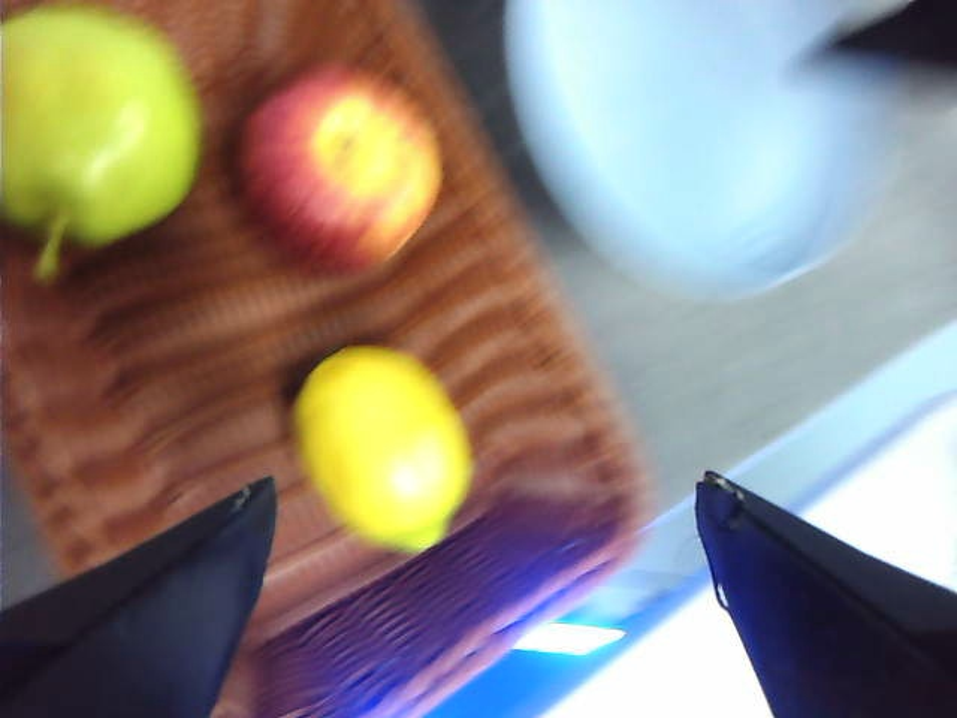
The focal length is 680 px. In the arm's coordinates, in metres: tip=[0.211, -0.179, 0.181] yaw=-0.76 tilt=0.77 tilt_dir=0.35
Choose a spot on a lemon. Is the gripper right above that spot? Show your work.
Lemon: pixel (382, 446)
Spot straight below the gripper: (356, 533)
Error right in the picture: about 0.004 m
Error up in the picture: about 0.028 m
Picture right, in the arm's axes = (cos(yaw), sin(yaw)) = (cos(-0.76), sin(-0.76)) = (0.725, -0.689)
Picture up, in the arm's axes = (-sin(yaw), cos(yaw)) = (0.689, 0.725)
Move = error right * picture right + error up * picture up = 0.004 * (0.725, -0.689) + 0.028 * (0.689, 0.725) = (0.022, 0.018) m
New position = tip + move = (0.211, -0.179) + (0.022, 0.018) = (0.233, -0.161) m
Distance to move = sqrt(0.022^2 + 0.018^2) = 0.028 m
Lined up (within 0.02 m)? 0.028 >= 0.02, so no
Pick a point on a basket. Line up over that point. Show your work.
Basket: pixel (494, 376)
Spot straight below the gripper: (356, 533)
Error right in the picture: about 0.066 m
Error up in the picture: about 0.073 m
Picture right, in the arm's axes = (cos(yaw), sin(yaw)) = (cos(-0.76), sin(-0.76)) = (0.725, -0.689)
Picture up, in the arm's axes = (-sin(yaw), cos(yaw)) = (0.689, 0.725)
Move = error right * picture right + error up * picture up = 0.066 * (0.725, -0.689) + 0.073 * (0.689, 0.725) = (0.098, 0.007) m
New position = tip + move = (0.211, -0.179) + (0.098, 0.007) = (0.309, -0.172) m
Distance to move = sqrt(0.098^2 + 0.007^2) = 0.098 m
Lined up before the move (within 0.02 m)? 0.098 >= 0.02, so no
